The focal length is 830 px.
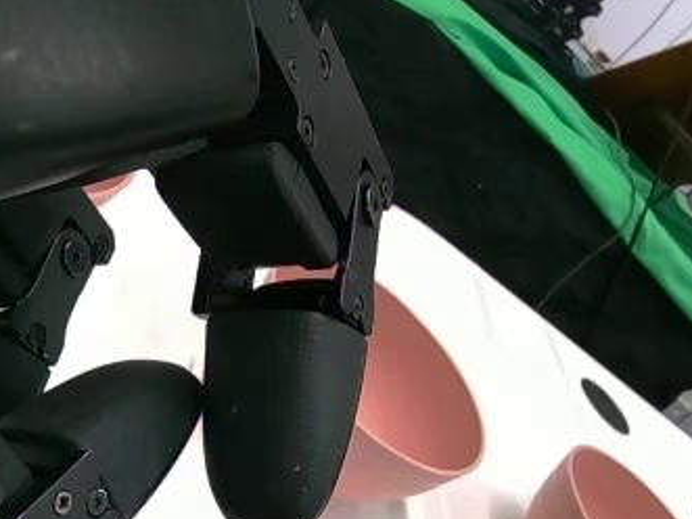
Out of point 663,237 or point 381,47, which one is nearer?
point 381,47

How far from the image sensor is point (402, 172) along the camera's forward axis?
0.94m

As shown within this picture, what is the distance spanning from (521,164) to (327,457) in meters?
0.85

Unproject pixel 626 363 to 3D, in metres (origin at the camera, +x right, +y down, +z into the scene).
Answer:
(0.363, 0.136, 1.103)

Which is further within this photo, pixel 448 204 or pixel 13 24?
pixel 448 204

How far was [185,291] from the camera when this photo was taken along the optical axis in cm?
38.0

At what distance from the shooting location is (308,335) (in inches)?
5.23

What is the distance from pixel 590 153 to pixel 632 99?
33.9cm

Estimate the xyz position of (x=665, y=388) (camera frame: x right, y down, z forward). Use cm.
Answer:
(42.5, 17.3, 113.2)

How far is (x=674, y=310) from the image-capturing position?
1.07 meters

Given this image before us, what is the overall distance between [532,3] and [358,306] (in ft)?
4.73

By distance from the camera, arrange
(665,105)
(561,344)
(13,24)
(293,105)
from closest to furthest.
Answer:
(13,24) → (293,105) → (561,344) → (665,105)

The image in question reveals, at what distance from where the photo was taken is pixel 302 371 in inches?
5.18

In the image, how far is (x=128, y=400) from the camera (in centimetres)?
11.8

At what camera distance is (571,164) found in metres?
0.95

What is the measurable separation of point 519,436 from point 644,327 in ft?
1.96

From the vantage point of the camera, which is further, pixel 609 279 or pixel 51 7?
pixel 609 279

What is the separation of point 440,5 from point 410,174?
0.584ft

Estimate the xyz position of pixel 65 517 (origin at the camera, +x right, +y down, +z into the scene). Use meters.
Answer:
(-0.036, 0.033, 0.101)

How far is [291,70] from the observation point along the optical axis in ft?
0.39

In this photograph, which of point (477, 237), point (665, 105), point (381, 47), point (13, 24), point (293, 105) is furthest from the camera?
point (665, 105)

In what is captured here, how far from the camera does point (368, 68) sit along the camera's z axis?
0.89 meters

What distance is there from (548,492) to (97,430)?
13.36 inches
